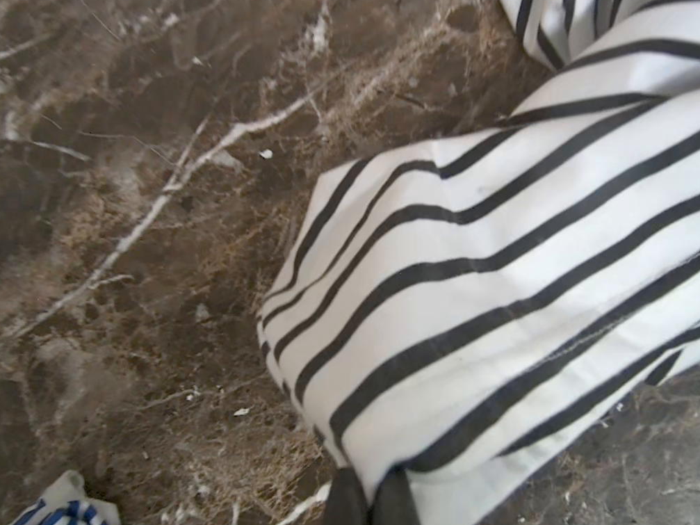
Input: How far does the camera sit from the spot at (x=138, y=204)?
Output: 25.9 cm
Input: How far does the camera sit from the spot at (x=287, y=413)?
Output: 22.3 cm
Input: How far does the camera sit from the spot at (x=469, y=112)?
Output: 22.3 cm
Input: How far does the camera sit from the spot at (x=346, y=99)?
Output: 23.9 cm
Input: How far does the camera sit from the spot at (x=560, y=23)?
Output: 20.2 cm
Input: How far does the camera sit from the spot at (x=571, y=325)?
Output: 12.3 cm
